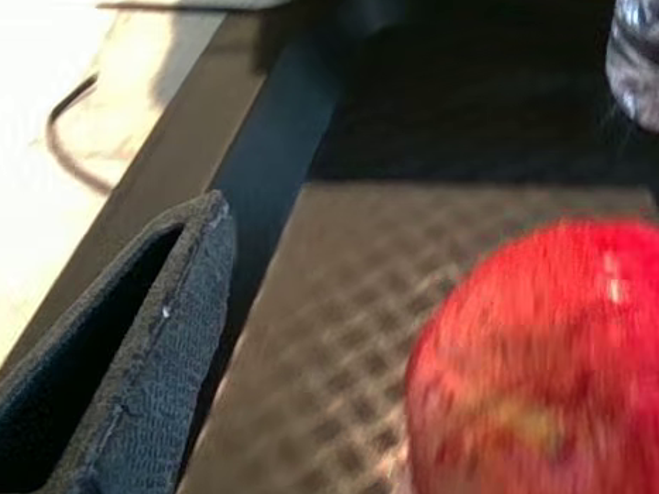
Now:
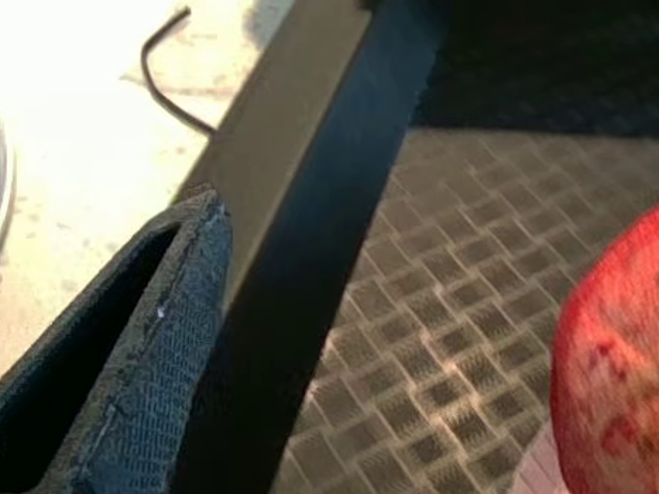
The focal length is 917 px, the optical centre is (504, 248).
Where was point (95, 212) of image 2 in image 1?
[0, 274]
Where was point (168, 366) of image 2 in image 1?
on the gripper
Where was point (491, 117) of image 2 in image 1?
[382, 171]
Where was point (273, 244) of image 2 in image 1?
hidden
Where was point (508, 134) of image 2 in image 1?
[397, 186]
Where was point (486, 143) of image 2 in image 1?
[376, 195]
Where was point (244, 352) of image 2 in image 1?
hidden
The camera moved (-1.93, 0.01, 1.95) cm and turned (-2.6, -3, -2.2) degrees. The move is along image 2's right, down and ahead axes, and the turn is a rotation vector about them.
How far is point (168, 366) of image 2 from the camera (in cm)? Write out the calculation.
Same point in image 1: it moves with the camera, so can't triangulate
Depth by eye ≈ 9.8 cm
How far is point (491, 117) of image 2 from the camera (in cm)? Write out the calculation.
Same point in image 1: (382, 171)
Lens distortion: small
With the camera's turn undone = (382, 171) rotated by (2.6, 3, 2.2) degrees = (434, 126)
Disparity in x = 434 - 491 = -57 px
Pixels from centre = 434 - 504 = -70 px
Depth = (focal length × move right - pixels from centre × move ahead) / disparity = (917 × (-1.93) - (-70) × 1.95) / (-57) = (-1769.81 - (-136.5)) / (-57) = -1633.31 / (-57) = 28.7 cm
